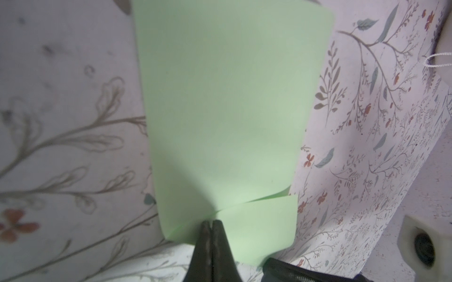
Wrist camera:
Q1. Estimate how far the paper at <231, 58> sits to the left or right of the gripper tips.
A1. 0.4 inches right

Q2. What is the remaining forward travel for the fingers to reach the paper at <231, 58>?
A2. about 0.7 inches

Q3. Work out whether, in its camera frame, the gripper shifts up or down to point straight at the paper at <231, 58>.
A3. up

